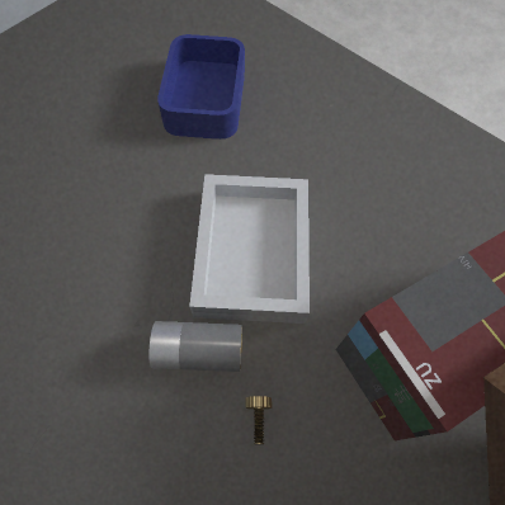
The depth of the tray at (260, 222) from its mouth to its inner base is 1.5 cm.
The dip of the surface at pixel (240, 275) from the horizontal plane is 0°.
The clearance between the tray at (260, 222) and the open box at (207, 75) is 4.7 cm.
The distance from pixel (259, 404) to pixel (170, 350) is 5.6 cm.
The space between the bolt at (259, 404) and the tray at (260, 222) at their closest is 4.5 cm.
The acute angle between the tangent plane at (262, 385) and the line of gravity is 90°.
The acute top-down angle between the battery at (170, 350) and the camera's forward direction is 89°.
